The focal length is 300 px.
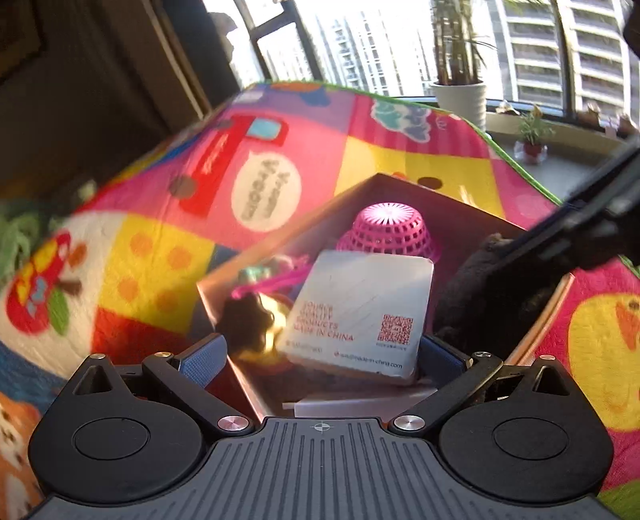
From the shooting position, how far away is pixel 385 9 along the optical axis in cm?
156.7

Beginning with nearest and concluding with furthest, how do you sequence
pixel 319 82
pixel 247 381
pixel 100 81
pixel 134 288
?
1. pixel 247 381
2. pixel 134 288
3. pixel 319 82
4. pixel 100 81

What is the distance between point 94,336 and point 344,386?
0.245 meters

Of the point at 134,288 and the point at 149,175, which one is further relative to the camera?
the point at 149,175

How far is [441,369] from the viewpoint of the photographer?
0.360ft

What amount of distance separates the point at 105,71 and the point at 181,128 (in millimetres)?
322

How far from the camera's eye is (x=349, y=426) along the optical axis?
6.0 centimetres

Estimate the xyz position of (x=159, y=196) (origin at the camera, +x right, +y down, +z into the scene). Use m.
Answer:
(-0.158, -0.067, 0.260)

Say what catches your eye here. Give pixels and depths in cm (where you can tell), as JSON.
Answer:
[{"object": "dark cap", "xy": [256, 324]}, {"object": "pink mesh basket", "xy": [386, 234]}, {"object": "white card packet", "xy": [360, 312], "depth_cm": 16.8}]

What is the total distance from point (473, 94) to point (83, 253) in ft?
5.344

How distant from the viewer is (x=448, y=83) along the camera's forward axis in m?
1.285

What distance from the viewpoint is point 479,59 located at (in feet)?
3.942

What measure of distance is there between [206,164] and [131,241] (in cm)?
10.9

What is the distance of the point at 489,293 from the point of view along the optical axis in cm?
14.1

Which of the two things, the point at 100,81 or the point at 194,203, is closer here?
the point at 194,203

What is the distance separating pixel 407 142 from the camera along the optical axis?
1.221ft

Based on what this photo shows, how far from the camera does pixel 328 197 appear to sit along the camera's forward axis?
12.68 inches

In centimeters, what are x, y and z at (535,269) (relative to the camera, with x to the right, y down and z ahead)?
(11.2, 0.3, 12.7)
